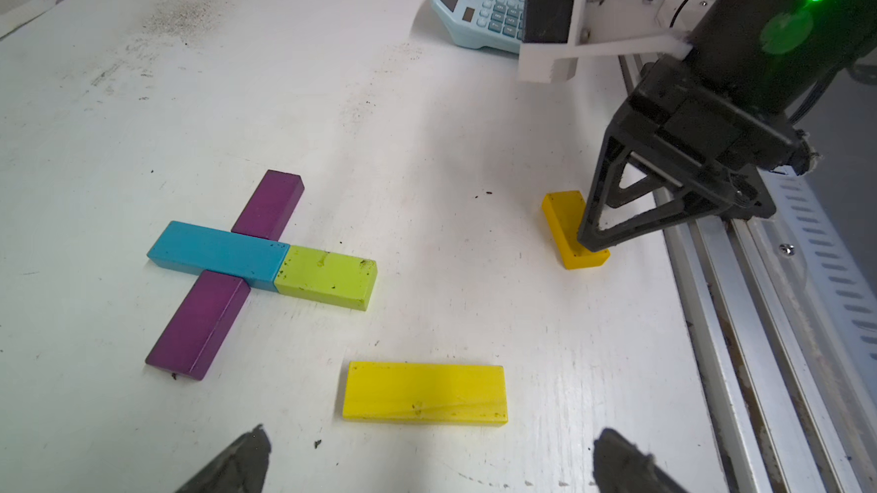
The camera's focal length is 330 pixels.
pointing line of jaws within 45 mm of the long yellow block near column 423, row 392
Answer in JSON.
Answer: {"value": false}
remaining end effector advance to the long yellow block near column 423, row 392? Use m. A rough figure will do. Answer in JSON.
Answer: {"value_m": 0.07}
